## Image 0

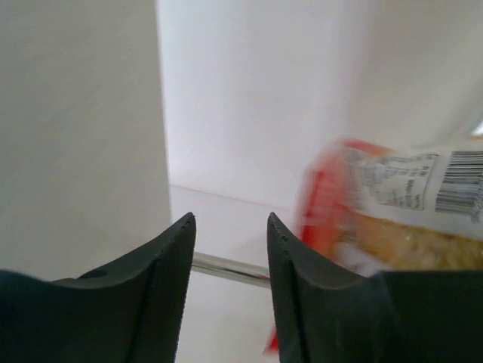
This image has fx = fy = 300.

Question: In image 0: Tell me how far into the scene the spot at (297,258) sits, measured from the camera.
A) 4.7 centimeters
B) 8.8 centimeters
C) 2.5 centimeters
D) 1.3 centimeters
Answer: B) 8.8 centimeters

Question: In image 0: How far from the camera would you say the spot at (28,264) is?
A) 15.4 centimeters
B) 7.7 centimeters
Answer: A) 15.4 centimeters

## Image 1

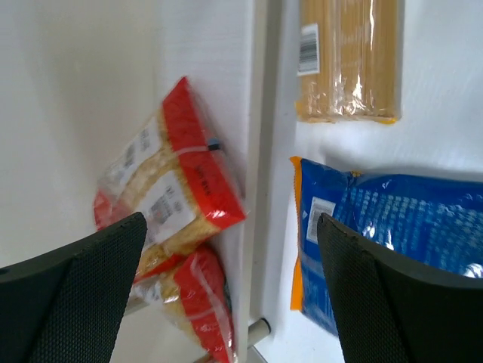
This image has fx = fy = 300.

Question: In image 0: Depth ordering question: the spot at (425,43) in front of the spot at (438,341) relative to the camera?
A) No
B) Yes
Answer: A) No

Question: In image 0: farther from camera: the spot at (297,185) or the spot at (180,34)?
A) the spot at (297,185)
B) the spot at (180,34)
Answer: A) the spot at (297,185)

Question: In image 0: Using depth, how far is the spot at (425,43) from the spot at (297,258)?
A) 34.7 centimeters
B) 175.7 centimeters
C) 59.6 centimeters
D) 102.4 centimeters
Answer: A) 34.7 centimeters

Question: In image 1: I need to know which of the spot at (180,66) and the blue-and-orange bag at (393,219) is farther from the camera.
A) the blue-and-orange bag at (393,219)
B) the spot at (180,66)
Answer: B) the spot at (180,66)

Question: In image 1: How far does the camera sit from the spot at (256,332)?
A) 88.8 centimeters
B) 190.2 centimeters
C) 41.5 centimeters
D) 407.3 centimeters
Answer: C) 41.5 centimeters

